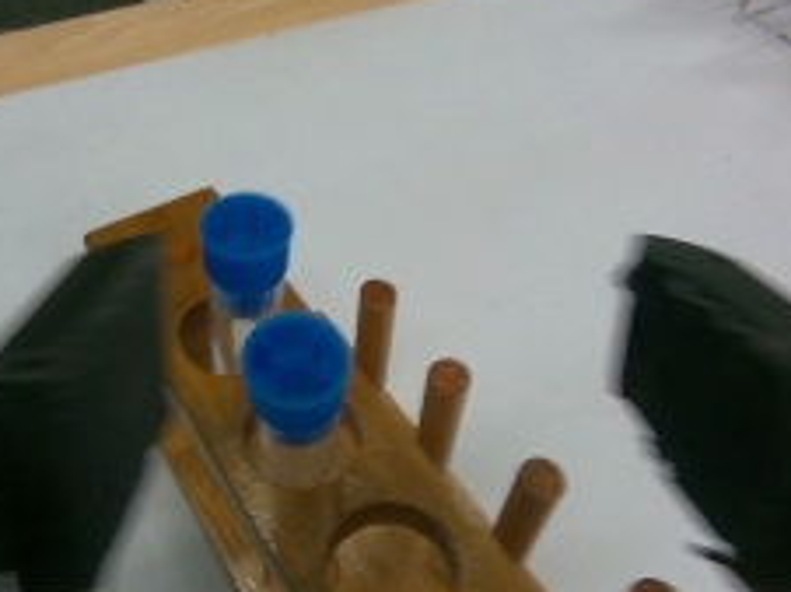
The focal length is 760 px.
depth from camera for the blue cap at 295,355 11.8 cm
For my lab report, what is the width of the blue cap at 295,355? 1.5 cm
